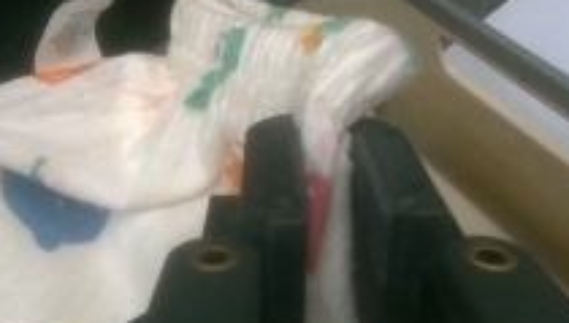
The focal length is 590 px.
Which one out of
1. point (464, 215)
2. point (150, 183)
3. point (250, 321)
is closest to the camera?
point (250, 321)

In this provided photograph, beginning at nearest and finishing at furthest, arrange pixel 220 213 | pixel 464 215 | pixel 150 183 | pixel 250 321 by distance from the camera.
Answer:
pixel 250 321
pixel 220 213
pixel 150 183
pixel 464 215

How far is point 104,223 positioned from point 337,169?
0.243 feet

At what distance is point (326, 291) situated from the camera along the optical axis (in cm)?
8.7

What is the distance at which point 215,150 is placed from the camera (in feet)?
0.427

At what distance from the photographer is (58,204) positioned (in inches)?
5.79

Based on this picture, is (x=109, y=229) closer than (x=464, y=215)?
Yes

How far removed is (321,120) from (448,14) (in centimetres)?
14.3

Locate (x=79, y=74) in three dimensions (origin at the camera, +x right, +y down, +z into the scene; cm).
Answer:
(-5.8, -2.5, 16.5)

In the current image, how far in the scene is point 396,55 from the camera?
4.20 inches

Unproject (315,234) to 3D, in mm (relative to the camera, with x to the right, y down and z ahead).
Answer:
(5, 11, 89)

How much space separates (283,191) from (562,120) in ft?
0.769

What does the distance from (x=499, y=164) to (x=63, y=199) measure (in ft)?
0.570

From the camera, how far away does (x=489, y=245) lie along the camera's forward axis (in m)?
0.074

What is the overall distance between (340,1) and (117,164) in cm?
14.4

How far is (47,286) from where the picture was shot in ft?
0.443

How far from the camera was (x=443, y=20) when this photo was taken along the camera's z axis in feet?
0.727

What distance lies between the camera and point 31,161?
0.487 ft

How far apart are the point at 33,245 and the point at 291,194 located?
3.43 inches

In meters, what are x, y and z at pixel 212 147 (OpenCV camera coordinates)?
(-0.016, -0.003, 0.131)

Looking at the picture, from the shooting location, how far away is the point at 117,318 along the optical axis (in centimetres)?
12.4

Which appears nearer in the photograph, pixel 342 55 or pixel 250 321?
pixel 250 321

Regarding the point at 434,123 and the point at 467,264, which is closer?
the point at 467,264
